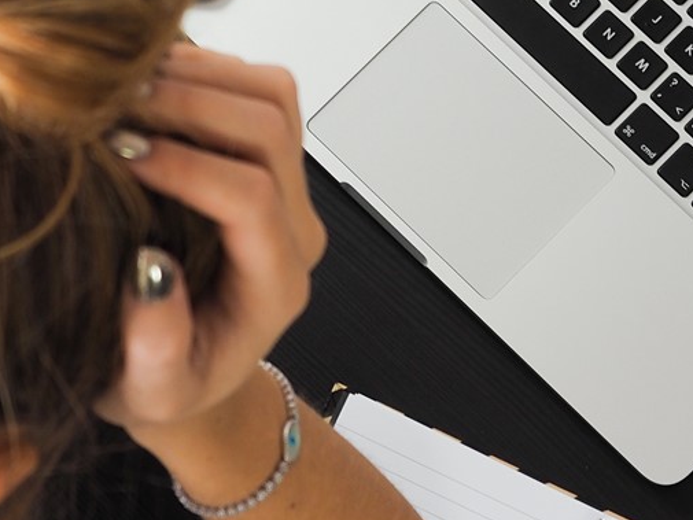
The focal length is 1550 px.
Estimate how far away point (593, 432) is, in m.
0.653
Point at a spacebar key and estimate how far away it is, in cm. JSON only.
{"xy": [542, 36], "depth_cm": 67.2}
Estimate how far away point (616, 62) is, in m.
0.670
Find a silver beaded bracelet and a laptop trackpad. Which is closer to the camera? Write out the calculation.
Silver beaded bracelet: pixel (277, 467), depth ≈ 54.8 cm
Laptop trackpad: pixel (463, 150), depth ≈ 66.6 cm
Compare the depths: 54.8 < 66.6
Answer: silver beaded bracelet
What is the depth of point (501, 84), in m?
0.671
